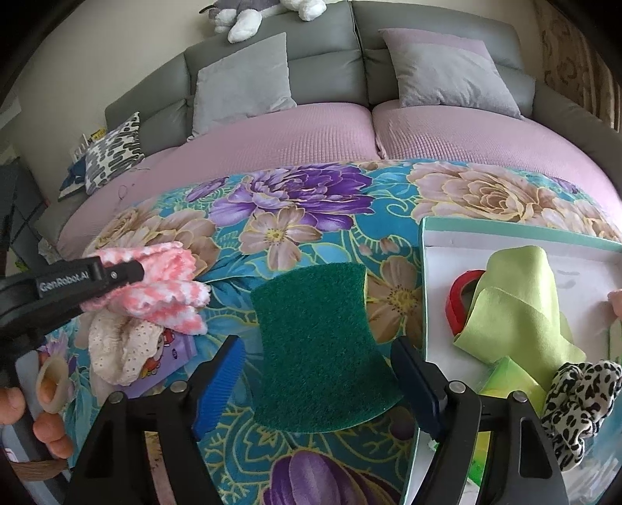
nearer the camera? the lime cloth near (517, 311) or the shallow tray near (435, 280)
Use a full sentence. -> The nearer to the camera, of the lime cloth near (517, 311) and the shallow tray near (435, 280), is the lime cloth.
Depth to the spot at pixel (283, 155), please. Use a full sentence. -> Seen from the camera, the spot at pixel (283, 155) lies at a depth of 37.0 cm.
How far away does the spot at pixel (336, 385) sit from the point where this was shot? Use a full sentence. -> Measured from the camera, the spot at pixel (336, 385) is 10.4 cm away.
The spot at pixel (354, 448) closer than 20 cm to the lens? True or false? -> True
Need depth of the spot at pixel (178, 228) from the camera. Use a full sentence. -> The distance from the camera to the spot at pixel (178, 228) is 27.4 cm.
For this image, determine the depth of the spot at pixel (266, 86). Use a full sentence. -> The camera is separated from the spot at pixel (266, 86) by 57.8 cm.
